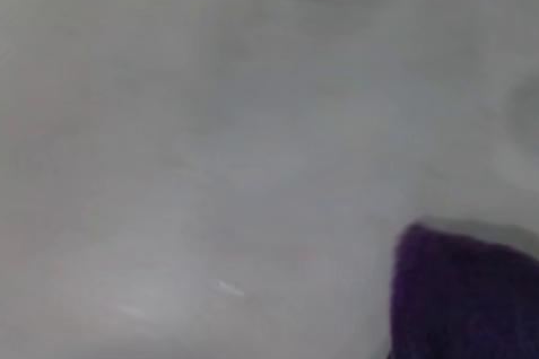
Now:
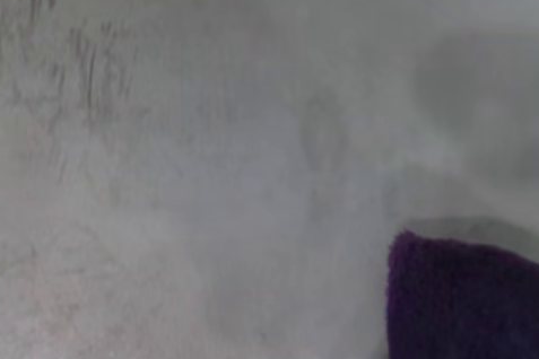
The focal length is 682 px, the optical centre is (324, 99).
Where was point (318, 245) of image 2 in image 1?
out of view
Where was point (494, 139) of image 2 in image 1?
out of view
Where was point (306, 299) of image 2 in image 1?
out of view
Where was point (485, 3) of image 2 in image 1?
out of view
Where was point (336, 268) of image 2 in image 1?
out of view
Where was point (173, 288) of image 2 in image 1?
out of view
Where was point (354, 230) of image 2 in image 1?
out of view
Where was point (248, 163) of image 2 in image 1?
out of view
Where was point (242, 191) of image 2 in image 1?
out of view
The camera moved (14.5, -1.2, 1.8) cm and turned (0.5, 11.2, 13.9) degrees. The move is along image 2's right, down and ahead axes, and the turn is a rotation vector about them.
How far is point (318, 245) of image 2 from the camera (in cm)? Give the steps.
Match in image 1: out of view, so can't triangulate
Depth ≈ 20.2 cm
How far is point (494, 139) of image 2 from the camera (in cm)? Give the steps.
Match in image 1: out of view, so can't triangulate
Depth ≈ 21.5 cm
